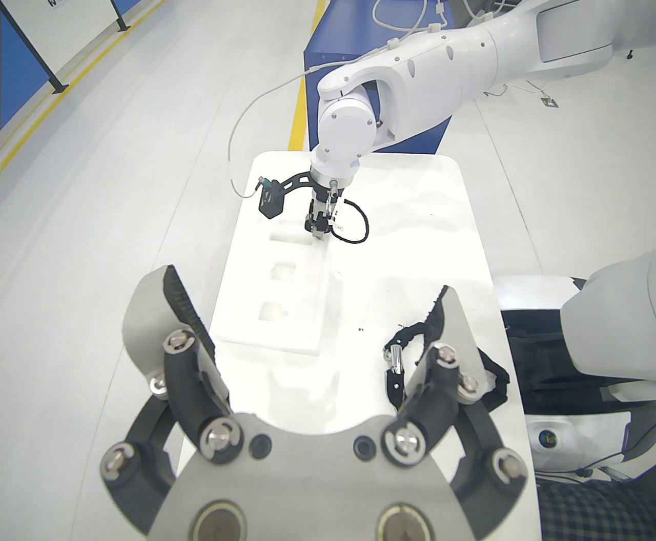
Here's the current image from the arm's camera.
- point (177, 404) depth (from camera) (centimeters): 6.8
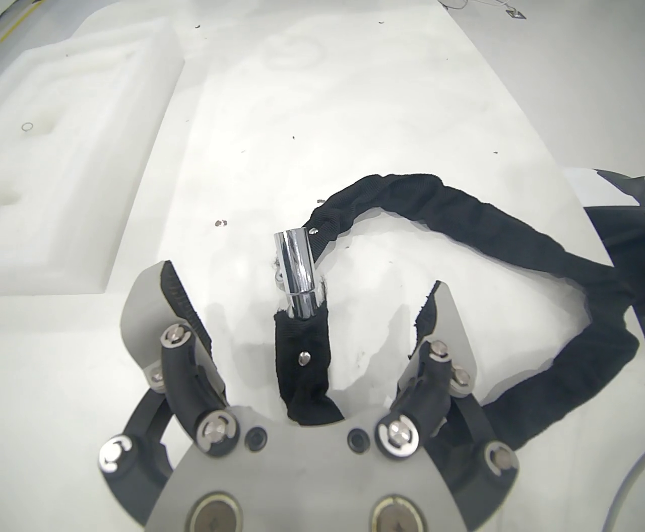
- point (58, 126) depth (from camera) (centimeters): 19.6
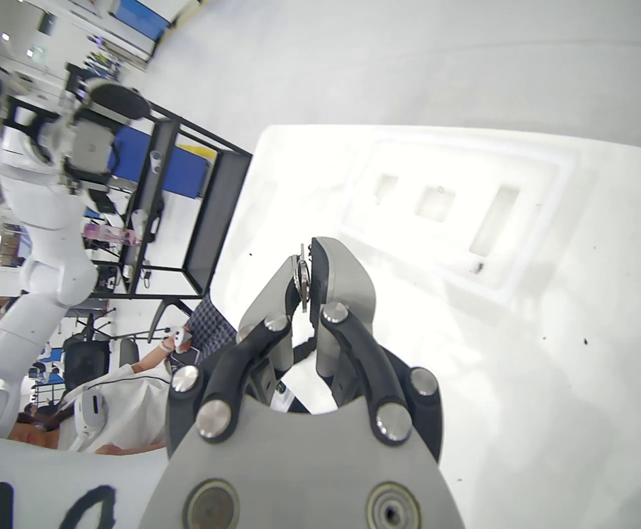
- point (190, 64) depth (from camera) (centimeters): 319.1
